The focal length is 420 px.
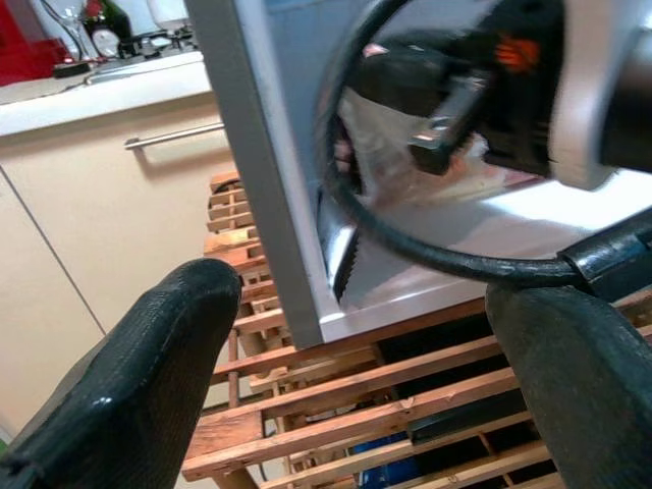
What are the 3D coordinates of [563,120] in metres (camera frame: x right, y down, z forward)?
(0.068, -0.036, 0.118)

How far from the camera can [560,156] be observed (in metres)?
0.123

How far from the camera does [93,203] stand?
0.667m

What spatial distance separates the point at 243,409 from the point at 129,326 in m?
0.229

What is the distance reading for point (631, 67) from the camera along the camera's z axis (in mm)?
106

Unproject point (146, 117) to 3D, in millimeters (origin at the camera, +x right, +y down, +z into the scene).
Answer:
(-273, -192, 616)

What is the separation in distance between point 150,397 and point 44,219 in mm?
750

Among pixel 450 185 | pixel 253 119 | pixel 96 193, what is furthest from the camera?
pixel 96 193

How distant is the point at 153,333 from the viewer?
6.5cm

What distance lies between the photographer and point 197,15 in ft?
0.600

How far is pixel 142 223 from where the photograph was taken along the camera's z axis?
0.697 metres

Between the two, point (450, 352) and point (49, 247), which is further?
point (49, 247)

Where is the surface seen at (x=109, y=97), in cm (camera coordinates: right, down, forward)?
(-31.5, -21.4, 58.9)

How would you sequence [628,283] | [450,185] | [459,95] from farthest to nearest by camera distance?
1. [450,185]
2. [459,95]
3. [628,283]

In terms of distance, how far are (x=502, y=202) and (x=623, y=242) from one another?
11.38 inches

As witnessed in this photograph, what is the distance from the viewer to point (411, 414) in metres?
0.260

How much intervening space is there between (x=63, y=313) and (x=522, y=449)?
30.49 inches

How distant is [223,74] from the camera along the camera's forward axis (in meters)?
0.199

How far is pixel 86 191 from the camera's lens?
65.6cm

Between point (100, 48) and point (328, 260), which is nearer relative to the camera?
point (328, 260)

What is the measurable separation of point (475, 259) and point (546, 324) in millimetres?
22

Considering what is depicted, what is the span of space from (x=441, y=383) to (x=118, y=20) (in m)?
0.999

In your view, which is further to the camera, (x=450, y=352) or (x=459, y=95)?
(x=450, y=352)
